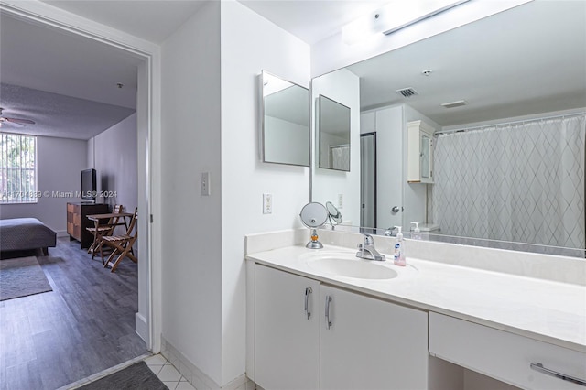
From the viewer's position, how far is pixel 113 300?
9.66 ft

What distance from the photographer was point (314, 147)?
6.67 feet

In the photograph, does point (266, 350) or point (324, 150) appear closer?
point (266, 350)

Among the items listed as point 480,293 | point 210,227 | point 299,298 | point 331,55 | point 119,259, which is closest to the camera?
point 480,293

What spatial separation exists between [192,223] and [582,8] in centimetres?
207

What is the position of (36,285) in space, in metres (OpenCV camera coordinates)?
(-3.07, 1.08, 3.38)

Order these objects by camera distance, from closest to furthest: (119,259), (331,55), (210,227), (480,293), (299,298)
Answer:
(480,293) → (299,298) → (210,227) → (331,55) → (119,259)

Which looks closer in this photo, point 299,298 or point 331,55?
point 299,298

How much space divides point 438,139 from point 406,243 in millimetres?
584

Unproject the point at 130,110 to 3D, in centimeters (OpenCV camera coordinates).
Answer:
(-250, -130, 436)

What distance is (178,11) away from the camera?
165 centimetres

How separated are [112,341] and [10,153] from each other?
21.8 feet

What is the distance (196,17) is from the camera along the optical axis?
66.0 inches

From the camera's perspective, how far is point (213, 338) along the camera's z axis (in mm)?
1567

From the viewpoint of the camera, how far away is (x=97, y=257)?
4.78m

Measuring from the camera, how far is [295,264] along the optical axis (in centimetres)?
144

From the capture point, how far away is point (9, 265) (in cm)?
416

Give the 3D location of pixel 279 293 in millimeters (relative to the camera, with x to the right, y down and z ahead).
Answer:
(-67, 497, 1432)

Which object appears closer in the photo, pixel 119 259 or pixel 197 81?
pixel 197 81

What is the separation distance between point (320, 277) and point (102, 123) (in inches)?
229

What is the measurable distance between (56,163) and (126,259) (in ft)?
13.6

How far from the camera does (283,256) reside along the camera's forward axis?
1.59 m

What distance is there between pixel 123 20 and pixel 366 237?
1939mm
